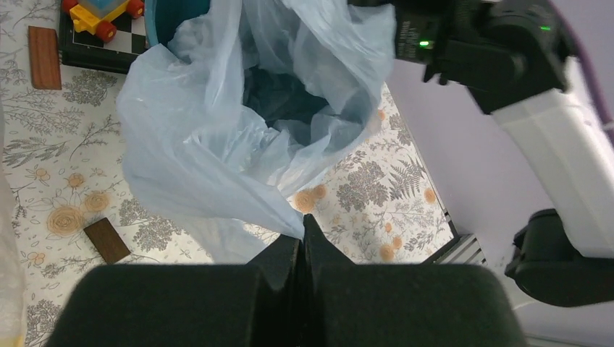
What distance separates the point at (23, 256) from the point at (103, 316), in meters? About 0.484 m apart.
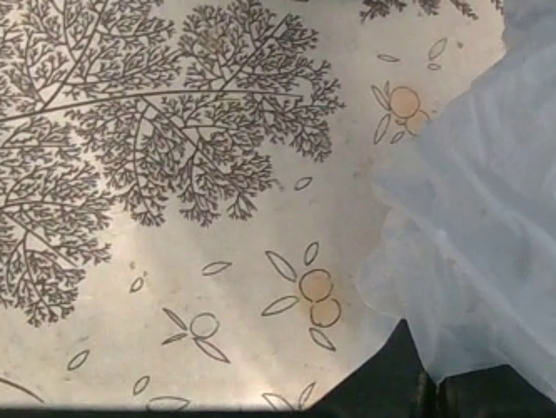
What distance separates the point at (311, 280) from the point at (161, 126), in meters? About 0.056 m apart.
